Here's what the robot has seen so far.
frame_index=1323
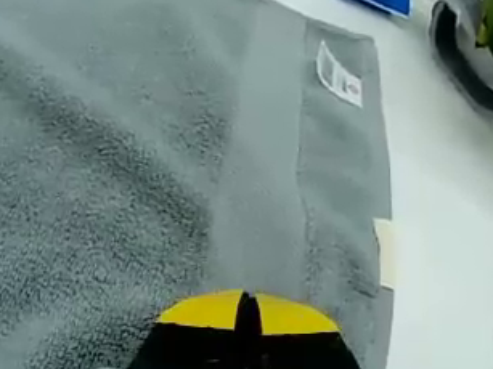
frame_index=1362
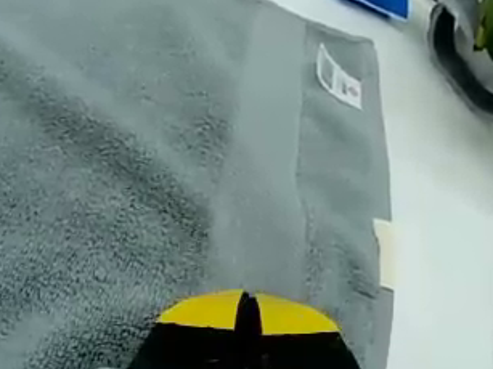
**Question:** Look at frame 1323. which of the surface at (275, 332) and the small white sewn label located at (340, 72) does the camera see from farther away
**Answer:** The small white sewn label located at (340, 72) lies farther out.

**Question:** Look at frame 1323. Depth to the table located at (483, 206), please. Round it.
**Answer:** It's roughly 8 inches from the lens.

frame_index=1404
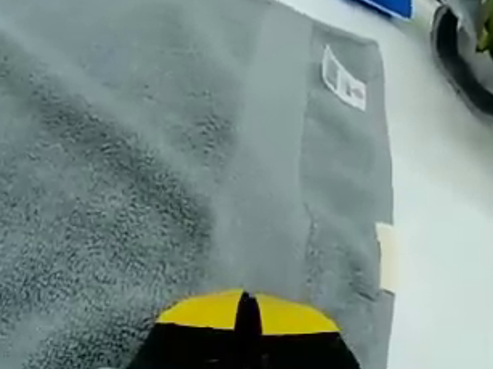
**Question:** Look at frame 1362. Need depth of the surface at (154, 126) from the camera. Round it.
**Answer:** Its depth is about 6 inches.

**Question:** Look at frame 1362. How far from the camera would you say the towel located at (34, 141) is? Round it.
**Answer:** It's 4 inches away.

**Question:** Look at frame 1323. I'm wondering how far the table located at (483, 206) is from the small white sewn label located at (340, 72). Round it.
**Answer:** Looks like 6 inches.

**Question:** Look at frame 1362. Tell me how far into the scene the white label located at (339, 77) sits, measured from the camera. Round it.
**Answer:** 9 inches.

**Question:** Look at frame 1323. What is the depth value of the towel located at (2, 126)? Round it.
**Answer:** Roughly 4 inches from the viewpoint.

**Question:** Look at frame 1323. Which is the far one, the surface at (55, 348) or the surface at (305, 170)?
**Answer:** I'd go with the surface at (305, 170).

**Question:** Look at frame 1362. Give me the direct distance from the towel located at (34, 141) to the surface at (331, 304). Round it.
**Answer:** 5 inches or so.

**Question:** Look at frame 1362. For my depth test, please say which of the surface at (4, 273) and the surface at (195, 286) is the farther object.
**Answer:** Probably the surface at (195, 286).

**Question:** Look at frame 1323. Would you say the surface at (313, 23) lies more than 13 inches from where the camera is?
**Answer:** No.

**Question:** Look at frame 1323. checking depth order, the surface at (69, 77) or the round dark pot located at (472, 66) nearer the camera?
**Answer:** It's the surface at (69, 77).

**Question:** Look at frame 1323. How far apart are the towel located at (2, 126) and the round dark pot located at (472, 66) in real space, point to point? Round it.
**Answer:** 16 inches

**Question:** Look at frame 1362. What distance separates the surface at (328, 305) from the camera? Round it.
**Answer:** The surface at (328, 305) sits about 5 inches away.

